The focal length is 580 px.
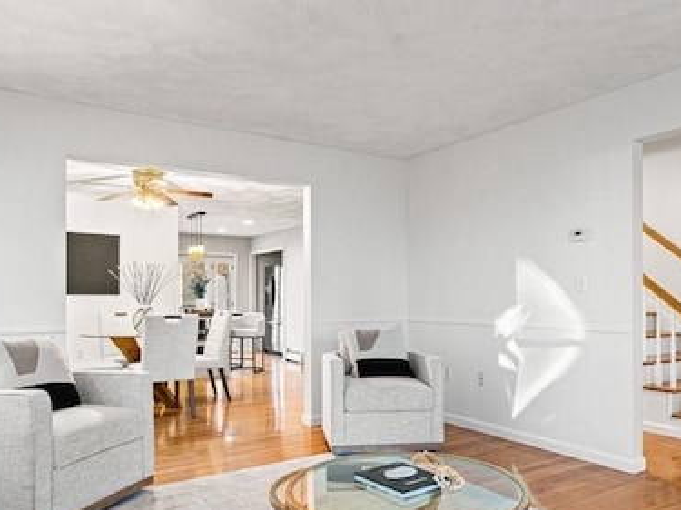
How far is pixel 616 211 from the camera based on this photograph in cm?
377

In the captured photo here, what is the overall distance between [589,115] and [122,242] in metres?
6.38

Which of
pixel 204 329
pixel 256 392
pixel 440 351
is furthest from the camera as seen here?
pixel 204 329

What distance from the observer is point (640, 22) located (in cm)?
289

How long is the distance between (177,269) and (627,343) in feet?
21.4

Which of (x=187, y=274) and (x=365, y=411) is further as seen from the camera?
(x=187, y=274)

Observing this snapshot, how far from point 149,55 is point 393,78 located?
144 cm

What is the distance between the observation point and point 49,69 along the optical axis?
351 cm

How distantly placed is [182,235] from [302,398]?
5.88m

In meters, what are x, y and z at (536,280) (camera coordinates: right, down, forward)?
(1.48, 0.20, 4.32)

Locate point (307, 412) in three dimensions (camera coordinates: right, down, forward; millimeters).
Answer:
(-284, 1383, 4974)

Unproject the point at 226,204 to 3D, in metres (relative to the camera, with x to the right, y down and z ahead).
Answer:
(-1.58, -0.69, 8.06)

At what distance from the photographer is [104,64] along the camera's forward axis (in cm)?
343

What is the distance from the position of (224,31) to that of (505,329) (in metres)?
3.01

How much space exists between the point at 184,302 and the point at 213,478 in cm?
809

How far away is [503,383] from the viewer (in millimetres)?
4545

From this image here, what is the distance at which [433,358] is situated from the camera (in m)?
4.19

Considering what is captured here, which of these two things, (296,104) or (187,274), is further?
(187,274)

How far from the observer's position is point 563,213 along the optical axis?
4.13 m

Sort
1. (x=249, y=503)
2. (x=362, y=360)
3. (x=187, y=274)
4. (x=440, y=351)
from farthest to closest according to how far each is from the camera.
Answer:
(x=187, y=274) → (x=440, y=351) → (x=362, y=360) → (x=249, y=503)

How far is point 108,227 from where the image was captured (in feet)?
26.5

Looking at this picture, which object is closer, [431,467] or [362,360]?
[431,467]

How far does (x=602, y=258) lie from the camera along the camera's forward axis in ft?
12.6
